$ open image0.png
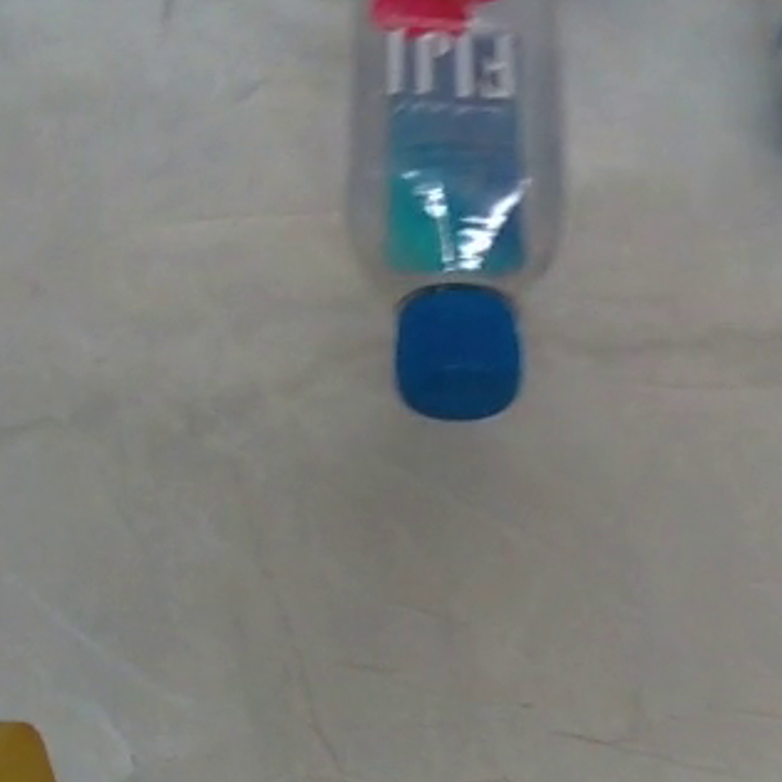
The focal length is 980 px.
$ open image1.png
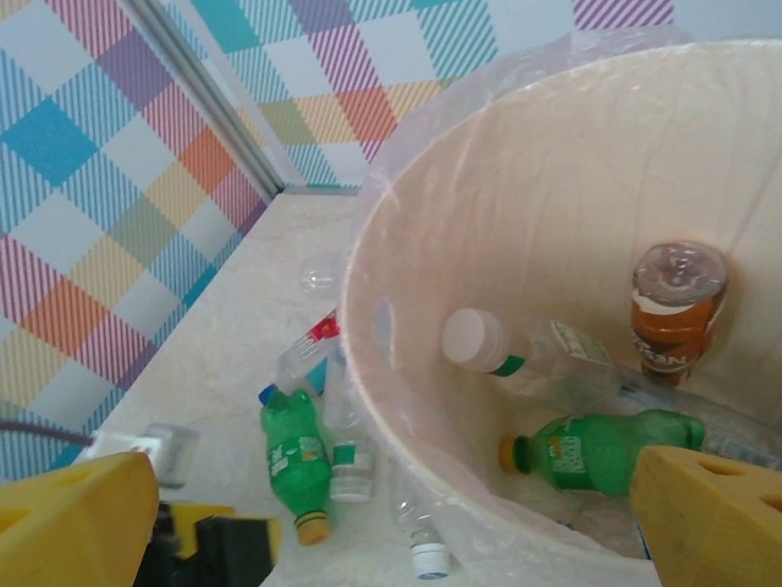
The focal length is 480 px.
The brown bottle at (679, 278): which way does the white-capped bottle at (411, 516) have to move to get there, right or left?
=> right
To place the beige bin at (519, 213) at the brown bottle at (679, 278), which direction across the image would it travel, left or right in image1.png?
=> right
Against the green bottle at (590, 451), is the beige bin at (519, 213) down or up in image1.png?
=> up
